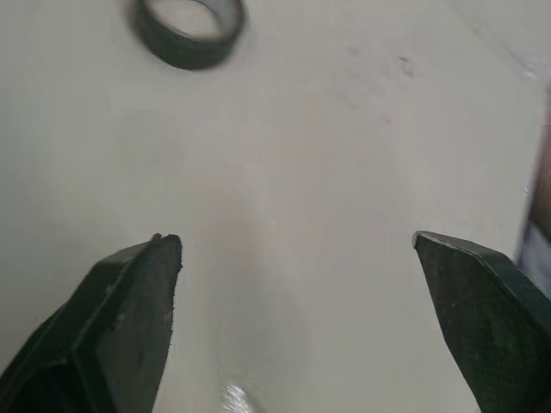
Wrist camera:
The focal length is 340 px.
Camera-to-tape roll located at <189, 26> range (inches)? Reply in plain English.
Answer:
Looks like 6.6 in.
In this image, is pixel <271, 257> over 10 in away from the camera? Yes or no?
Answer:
no
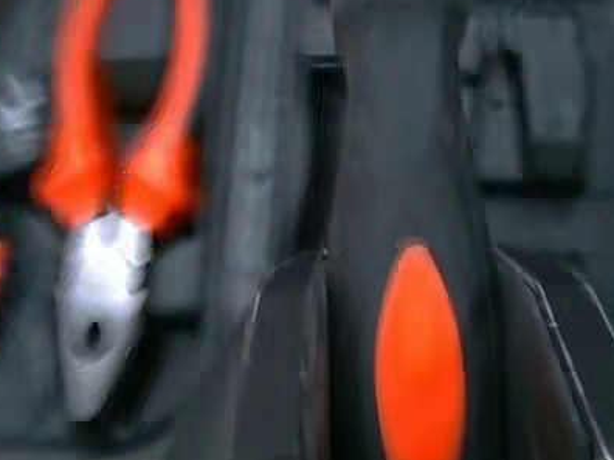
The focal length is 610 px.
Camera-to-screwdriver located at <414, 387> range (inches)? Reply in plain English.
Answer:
Looks like 2.8 in.
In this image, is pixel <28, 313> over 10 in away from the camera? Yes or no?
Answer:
no
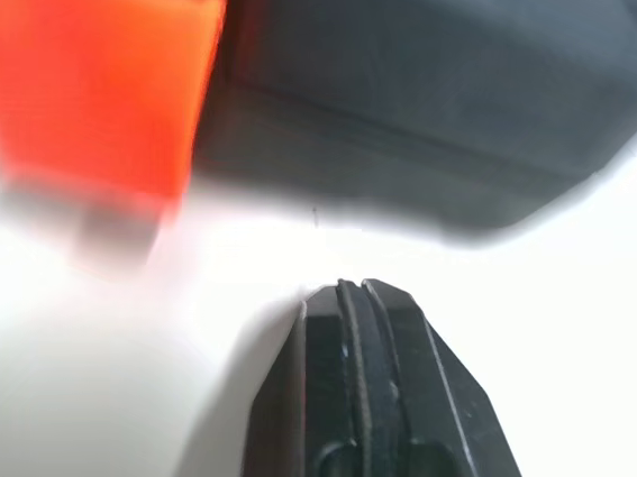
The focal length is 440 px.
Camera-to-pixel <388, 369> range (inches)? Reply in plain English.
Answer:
Looks like 2.4 in.
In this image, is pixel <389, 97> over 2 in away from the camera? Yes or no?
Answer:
yes
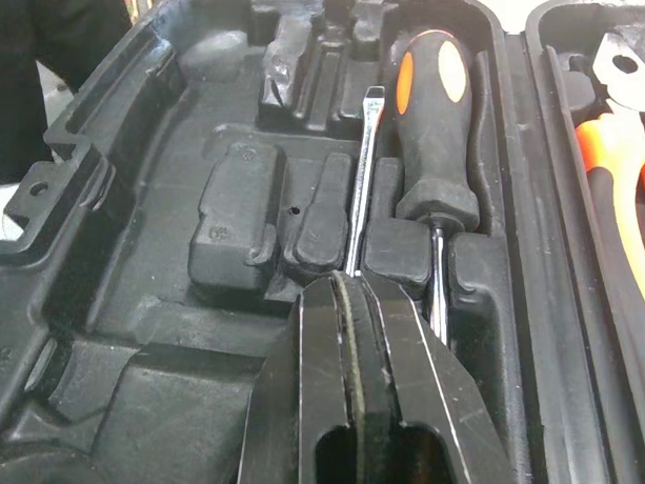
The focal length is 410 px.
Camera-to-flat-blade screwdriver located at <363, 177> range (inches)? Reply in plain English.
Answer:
Looks like 5.3 in.
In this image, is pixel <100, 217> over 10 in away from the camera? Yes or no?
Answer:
no
